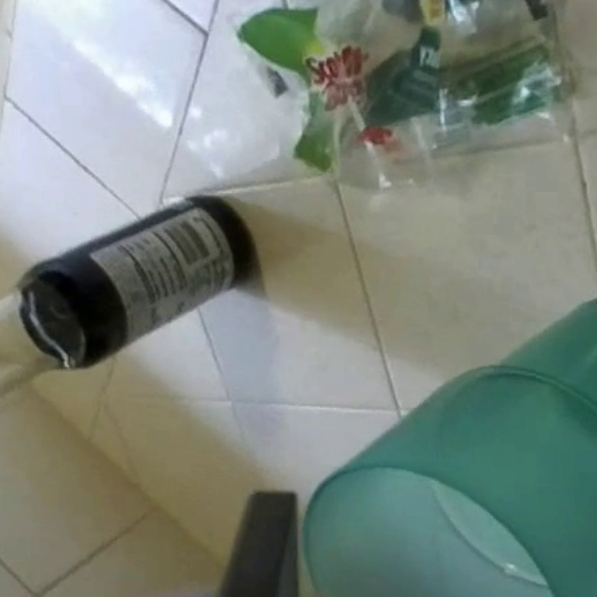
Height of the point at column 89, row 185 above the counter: 0.0 centimetres
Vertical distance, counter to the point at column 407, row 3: 1.9 centimetres
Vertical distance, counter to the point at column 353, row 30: 2.7 centimetres
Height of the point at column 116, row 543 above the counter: 4.1 centimetres
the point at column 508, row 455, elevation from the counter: 11.9 centimetres
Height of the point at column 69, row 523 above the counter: 5.3 centimetres
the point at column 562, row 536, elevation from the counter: 12.6 centimetres
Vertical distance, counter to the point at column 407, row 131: 2.2 centimetres
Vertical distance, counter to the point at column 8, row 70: 0.0 centimetres
